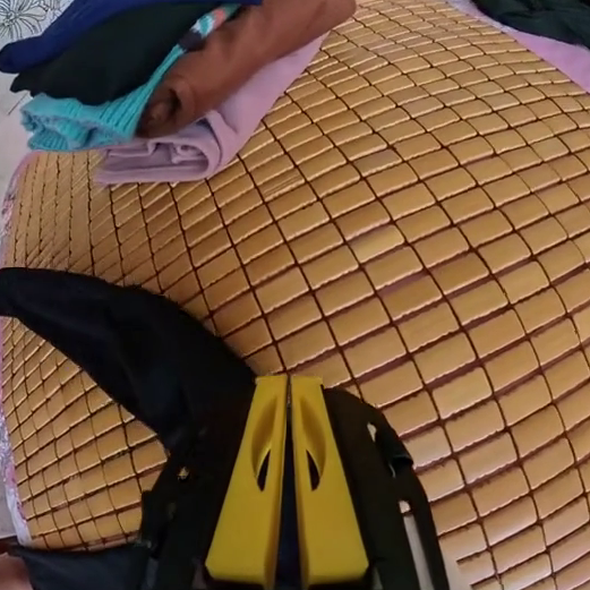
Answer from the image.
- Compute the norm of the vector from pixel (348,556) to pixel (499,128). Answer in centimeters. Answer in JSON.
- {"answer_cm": 36.3}
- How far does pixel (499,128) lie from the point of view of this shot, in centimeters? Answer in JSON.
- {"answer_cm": 26.2}
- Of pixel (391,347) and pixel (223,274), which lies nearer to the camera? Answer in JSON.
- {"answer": "pixel (391,347)"}
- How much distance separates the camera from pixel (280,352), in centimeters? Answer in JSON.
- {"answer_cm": 24.5}
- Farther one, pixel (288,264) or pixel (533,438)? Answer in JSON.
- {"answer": "pixel (288,264)"}
